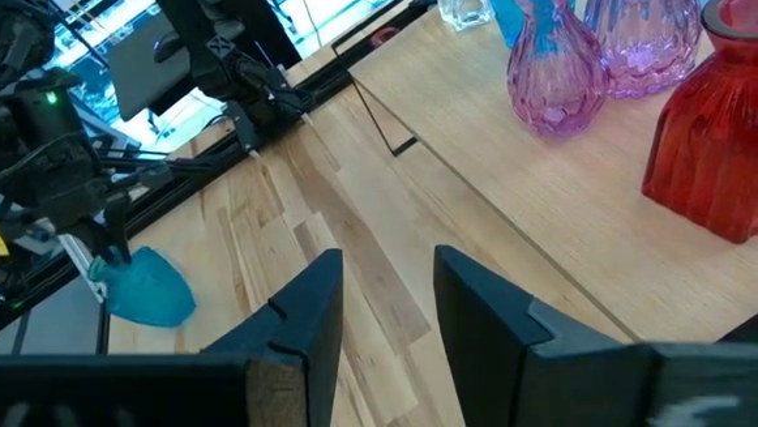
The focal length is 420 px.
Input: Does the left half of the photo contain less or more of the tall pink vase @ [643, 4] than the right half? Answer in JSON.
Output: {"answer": "less"}
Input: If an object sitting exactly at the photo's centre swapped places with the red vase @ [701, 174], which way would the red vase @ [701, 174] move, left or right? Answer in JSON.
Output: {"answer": "left"}
